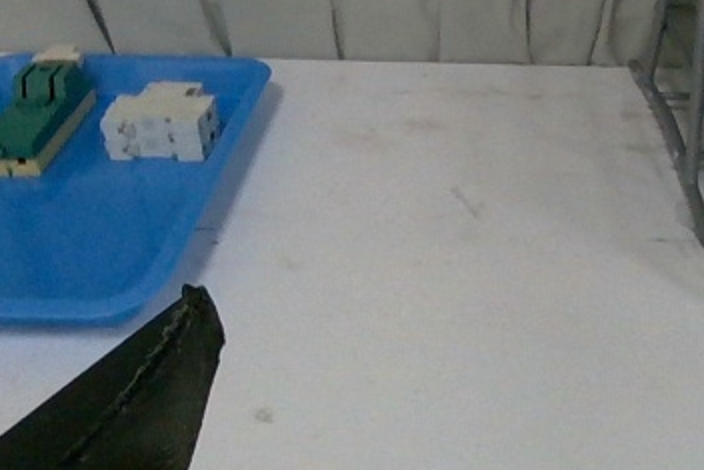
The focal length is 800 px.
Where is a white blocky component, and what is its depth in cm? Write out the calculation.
Pixel: (167, 121)
Opposite edges: (101, 122), (219, 122)
Span in the image = 219 - 101 = 118 px
Actual span: about 8.4 cm
Depth = focal length * actual span / span in the image = 800 * 8.4 / 118 = 56.9 cm
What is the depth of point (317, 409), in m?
0.414
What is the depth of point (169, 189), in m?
0.579
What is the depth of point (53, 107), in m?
0.609
